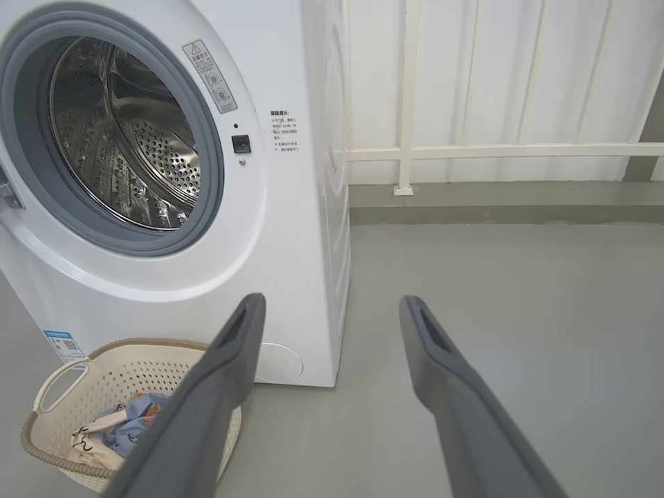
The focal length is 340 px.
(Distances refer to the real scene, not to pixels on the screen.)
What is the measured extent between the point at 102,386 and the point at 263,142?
0.505 m

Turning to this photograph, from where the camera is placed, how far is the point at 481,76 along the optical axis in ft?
3.584

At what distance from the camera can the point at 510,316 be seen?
30.63 inches

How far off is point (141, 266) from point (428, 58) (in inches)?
40.12

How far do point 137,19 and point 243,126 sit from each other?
15.7 centimetres

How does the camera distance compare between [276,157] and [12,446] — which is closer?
[276,157]

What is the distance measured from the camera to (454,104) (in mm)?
1140

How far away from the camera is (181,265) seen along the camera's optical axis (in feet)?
1.745

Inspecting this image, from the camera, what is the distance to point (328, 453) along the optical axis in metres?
0.531

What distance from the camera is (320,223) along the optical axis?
44.6cm

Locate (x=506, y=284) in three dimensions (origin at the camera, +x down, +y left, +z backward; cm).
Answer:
(9.0, -43.9, -88.4)

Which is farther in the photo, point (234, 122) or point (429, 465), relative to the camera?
point (429, 465)

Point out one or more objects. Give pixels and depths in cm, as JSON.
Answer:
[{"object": "white railing", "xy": [536, 148], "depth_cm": 113.0}]

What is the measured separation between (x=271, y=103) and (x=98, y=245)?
37.4 cm

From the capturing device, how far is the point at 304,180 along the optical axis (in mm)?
414

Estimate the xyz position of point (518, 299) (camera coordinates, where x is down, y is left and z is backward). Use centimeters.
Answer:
(11.9, -44.0, -83.0)

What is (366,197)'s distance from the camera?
1.231 metres

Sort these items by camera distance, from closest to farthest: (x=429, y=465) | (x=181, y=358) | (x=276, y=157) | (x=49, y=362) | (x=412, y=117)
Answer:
(x=276, y=157) → (x=429, y=465) → (x=181, y=358) → (x=49, y=362) → (x=412, y=117)
